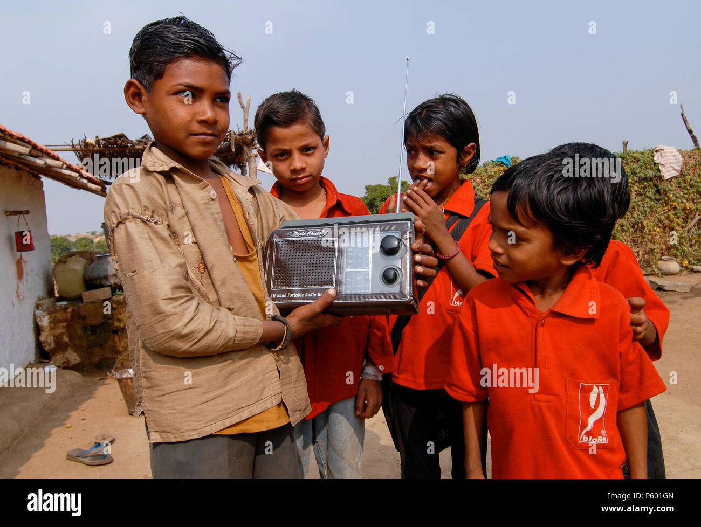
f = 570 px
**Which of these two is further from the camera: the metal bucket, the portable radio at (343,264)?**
The metal bucket is further away.

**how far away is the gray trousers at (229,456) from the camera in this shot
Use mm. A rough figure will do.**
Close to 831 mm.

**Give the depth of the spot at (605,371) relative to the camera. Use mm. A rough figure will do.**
It's 856 mm away.

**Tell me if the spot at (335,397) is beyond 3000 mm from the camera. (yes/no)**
no

